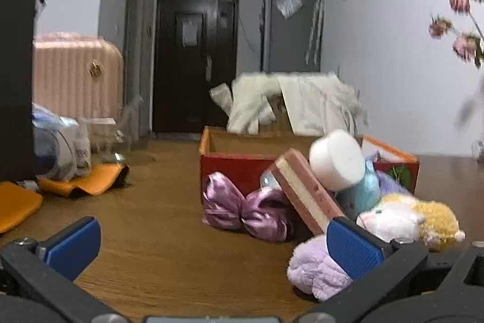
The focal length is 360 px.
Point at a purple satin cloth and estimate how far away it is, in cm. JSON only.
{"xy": [264, 213], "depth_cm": 37.6}
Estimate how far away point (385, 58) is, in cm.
181.9
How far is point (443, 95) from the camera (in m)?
1.228
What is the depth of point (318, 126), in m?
1.366
